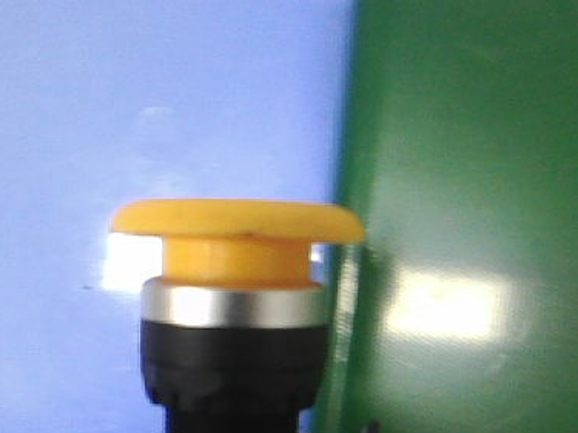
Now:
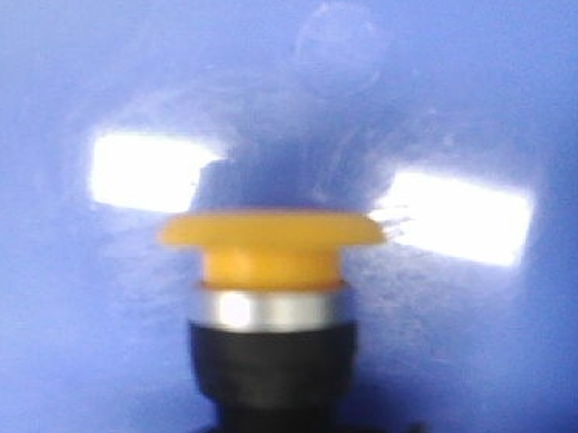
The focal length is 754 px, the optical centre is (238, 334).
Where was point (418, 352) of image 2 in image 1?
hidden
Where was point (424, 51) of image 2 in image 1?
[233, 131]
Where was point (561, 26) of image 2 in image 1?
[303, 115]
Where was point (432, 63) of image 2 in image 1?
[238, 137]
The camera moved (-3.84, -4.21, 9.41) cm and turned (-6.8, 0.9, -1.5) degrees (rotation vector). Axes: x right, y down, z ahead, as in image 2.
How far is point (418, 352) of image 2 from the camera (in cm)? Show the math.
Match in image 1: hidden, so can't triangulate
Depth by eye ~ 14.8 cm
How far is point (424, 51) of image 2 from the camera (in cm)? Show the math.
Match in image 1: (233, 131)
Lens distortion: small
Corrected for the turn = (233, 131) rotated by (6.8, -0.9, 1.5) degrees = (227, 31)
Parallax in x = 227 - 424 = -197 px
Pixels from centre = 227 - 238 = -11 px
Depth = (focal length * move right - pixels from centre * move ahead) / parallax = (754 * (-3.84) - (-11) * 9.41) / (-197) = (-2895.36 - (-103.51)) / (-197) = -2791.85 / (-197) = 14.2 cm
